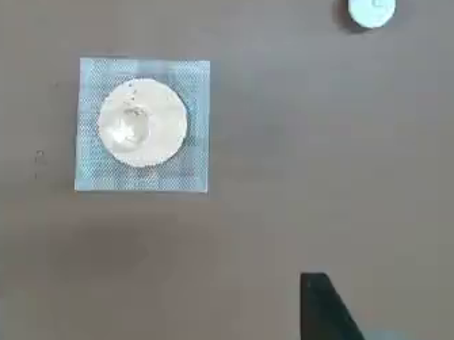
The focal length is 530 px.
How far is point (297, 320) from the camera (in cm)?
60.9
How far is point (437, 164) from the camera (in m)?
0.606
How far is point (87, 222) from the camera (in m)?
0.621
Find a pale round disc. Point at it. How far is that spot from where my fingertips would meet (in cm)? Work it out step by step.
Where the fingertips would meet: at (150, 278), depth ≈ 15.6 cm
Pale round disc: at (142, 115), depth ≈ 49.1 cm
Ahead = object depth - fingertip depth = 49.1 - 15.6 = 33.5 cm
Right of the fingertips ≈ -2.5 cm
Down from the fingertips ≈ -3.4 cm
Distance = √(ahead² + right² + down²) = √(33.5² + (-2.5)² + (-3.4)²) = 33.8 cm
